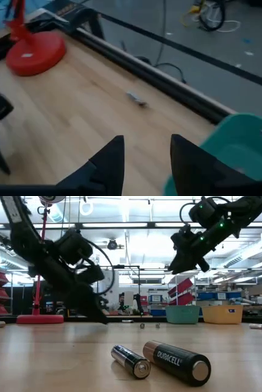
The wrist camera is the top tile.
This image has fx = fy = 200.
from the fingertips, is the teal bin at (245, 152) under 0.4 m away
yes
